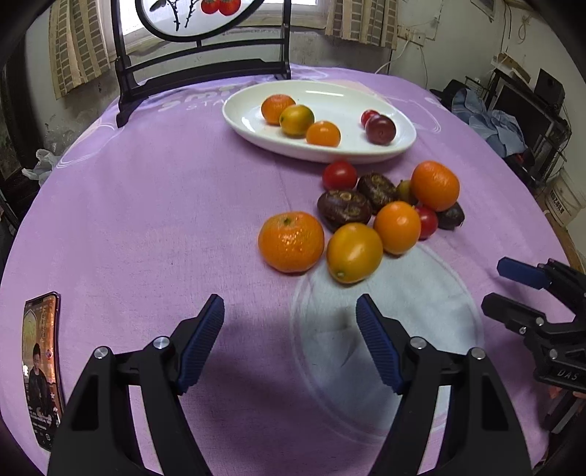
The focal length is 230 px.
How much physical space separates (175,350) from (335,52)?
1.218 meters

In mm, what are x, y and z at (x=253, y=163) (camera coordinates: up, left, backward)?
(79, 37, -218)

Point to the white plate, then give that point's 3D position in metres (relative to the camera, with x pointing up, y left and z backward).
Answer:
(366, 157), at (0.077, -0.071, -0.188)

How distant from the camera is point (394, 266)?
160 mm

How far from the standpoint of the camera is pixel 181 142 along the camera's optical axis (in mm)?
243

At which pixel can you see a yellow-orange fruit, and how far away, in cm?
(353, 252), 13.1 cm

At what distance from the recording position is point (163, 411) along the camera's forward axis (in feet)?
0.137

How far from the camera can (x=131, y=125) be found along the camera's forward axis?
0.955 feet

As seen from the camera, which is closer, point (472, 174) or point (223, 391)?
point (223, 391)

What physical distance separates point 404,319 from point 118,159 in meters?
0.362

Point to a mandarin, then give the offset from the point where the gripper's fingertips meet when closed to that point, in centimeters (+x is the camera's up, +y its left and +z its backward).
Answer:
(290, 241), offset (3.5, -0.1, -0.4)

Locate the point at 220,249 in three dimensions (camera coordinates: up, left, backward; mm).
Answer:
(-6, 51, -161)

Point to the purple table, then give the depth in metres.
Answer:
(146,219), 0.173 metres

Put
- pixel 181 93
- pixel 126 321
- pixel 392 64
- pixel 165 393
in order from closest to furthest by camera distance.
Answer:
1. pixel 165 393
2. pixel 126 321
3. pixel 181 93
4. pixel 392 64

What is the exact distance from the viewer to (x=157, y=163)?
219 mm

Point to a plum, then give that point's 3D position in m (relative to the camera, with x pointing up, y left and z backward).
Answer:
(381, 129), at (0.132, -0.108, -0.227)

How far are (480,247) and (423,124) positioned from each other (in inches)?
10.25

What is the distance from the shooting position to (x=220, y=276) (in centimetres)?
14.9

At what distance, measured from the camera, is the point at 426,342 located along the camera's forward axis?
0.229 feet

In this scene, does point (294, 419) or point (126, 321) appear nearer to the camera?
point (294, 419)

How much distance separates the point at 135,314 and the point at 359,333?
154 mm

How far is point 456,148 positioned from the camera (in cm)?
28.4
